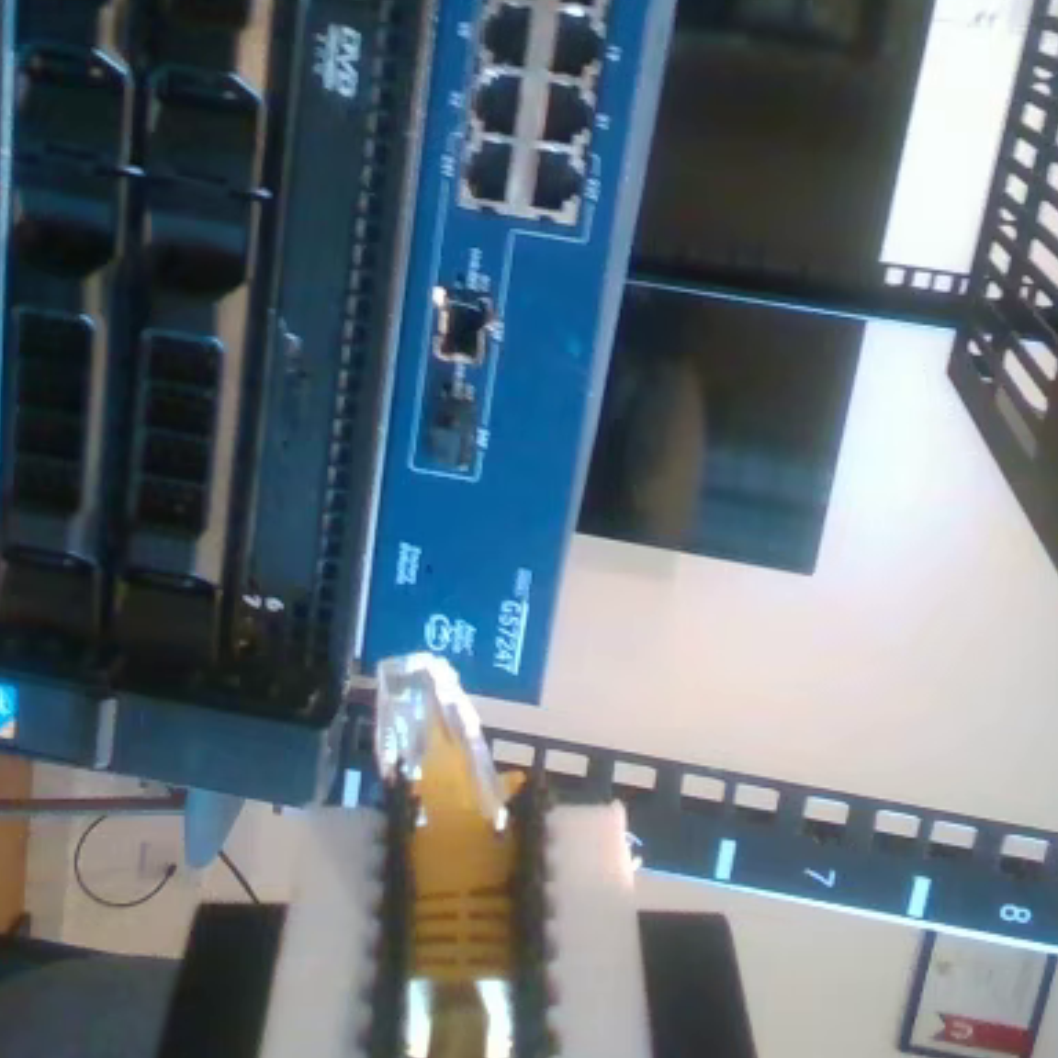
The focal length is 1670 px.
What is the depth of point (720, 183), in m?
1.036
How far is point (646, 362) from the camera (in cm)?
284.2
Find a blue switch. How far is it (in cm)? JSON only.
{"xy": [530, 241], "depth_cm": 36.0}
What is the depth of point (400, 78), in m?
0.342
